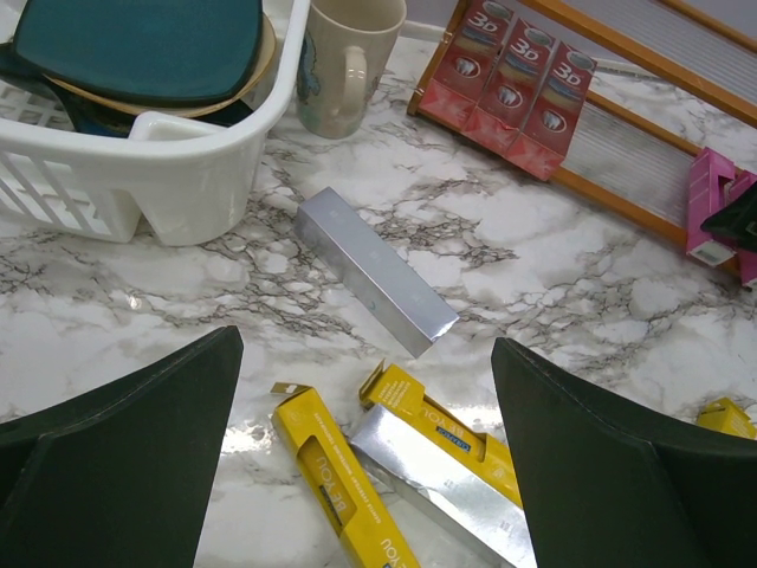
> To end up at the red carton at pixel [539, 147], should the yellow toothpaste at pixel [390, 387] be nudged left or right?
right
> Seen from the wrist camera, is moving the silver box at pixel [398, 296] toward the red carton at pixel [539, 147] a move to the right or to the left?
right
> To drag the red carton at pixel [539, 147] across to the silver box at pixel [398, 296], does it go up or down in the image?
down
